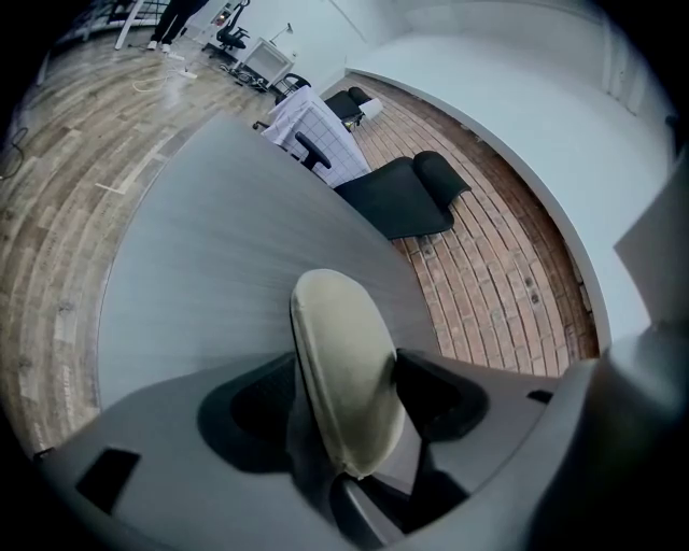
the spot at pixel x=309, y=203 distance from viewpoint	7.9 in
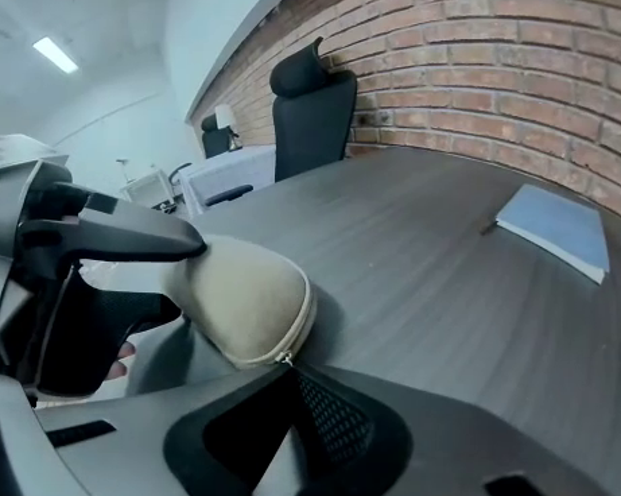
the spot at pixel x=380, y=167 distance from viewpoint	16.3 in
